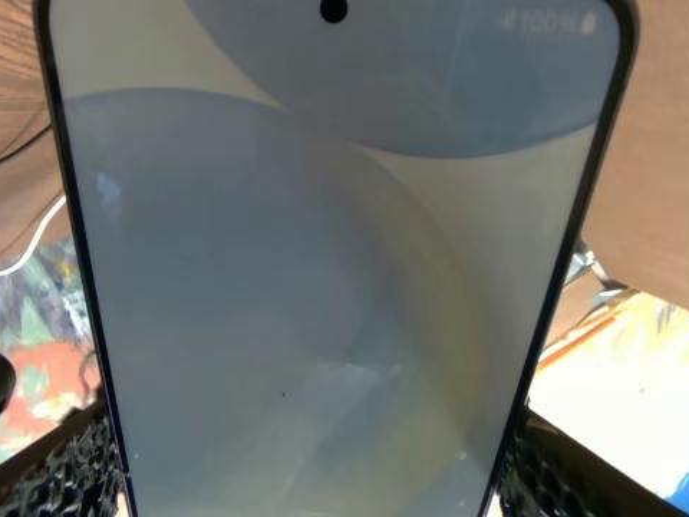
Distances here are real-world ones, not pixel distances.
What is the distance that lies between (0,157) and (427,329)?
46.0 cm

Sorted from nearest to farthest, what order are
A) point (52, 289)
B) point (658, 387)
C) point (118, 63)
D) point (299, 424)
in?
point (118, 63) → point (299, 424) → point (52, 289) → point (658, 387)

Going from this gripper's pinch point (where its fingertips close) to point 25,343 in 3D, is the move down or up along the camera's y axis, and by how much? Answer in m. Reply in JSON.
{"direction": "down", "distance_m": 0.169}

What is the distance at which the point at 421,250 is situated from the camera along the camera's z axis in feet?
0.239

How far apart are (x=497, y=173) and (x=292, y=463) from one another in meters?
0.065

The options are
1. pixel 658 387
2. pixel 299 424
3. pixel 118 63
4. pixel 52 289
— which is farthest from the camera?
pixel 658 387

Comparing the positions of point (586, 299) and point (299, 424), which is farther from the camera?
point (586, 299)

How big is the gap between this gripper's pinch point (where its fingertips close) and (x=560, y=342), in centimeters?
111.7

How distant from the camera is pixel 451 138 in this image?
0.066 meters

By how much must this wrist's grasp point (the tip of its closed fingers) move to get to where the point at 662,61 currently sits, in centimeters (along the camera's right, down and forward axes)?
(30.9, -22.2, 36.4)

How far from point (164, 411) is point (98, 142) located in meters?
0.049

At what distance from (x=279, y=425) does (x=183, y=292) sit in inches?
1.25

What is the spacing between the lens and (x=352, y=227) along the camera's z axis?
7.1cm

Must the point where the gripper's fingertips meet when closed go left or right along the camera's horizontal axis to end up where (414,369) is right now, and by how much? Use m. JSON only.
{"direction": "right", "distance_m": 0.018}

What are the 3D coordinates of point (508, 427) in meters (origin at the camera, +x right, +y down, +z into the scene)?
(0.029, 0.030, 0.085)

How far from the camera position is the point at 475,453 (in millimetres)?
87

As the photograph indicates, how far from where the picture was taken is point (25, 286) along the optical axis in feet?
3.337

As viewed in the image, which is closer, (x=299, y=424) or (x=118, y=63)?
(x=118, y=63)

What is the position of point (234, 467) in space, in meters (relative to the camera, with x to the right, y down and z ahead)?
(-0.022, 0.041, 0.091)

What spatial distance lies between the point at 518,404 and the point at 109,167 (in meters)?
0.078

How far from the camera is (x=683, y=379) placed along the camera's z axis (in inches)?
43.77

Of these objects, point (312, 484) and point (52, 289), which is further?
point (52, 289)

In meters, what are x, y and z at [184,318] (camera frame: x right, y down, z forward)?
(-0.027, 0.010, 0.077)

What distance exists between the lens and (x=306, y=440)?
0.288 ft

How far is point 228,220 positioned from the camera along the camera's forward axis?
0.070 metres

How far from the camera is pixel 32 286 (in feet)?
3.341

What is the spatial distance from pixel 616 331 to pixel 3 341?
55.92 inches
